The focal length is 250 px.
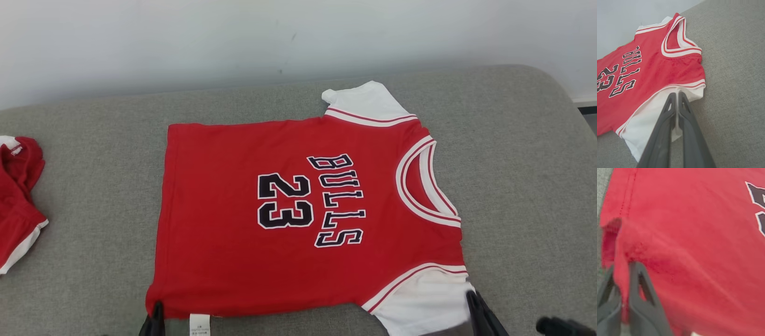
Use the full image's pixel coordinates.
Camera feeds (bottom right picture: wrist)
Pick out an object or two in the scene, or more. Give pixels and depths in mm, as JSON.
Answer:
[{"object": "red cloth", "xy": [701, 238], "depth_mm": 194}]

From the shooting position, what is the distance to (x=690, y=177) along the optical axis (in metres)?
0.234

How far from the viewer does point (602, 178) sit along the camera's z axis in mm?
168

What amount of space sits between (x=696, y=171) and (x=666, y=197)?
0.070 meters

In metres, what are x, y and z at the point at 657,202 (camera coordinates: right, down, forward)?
(-0.018, -0.037, 0.184)

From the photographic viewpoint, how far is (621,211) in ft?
0.503

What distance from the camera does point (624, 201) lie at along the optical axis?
16.1 cm

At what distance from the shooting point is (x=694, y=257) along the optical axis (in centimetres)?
17.6

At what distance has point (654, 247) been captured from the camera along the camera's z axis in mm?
134

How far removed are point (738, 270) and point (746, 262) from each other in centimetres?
1.4

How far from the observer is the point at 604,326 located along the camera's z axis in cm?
7.0

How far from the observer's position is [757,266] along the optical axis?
21.7 centimetres

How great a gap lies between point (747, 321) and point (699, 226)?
0.077 metres

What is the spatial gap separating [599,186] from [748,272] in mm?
131

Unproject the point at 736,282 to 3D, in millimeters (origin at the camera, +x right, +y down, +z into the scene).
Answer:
(39, 23, 190)

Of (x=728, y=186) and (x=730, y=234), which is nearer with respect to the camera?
(x=730, y=234)
